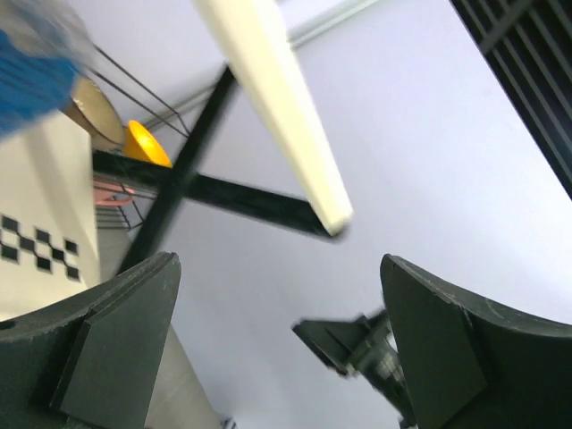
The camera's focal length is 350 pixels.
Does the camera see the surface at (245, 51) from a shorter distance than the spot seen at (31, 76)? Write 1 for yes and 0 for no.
1

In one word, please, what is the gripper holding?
Nothing

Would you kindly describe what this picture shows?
It is a tilted view past a robot's gripper of a pale surface with a black checkered pattern, a blue item, an orange-yellow object, black frame bars and a plain light wall.

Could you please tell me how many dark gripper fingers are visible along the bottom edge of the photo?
There are two dark gripper fingers visible.

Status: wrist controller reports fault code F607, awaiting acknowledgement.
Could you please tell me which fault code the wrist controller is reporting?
The wrist controller is reporting fault code F607.

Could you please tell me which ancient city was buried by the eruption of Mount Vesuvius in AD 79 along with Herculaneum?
Pompeii

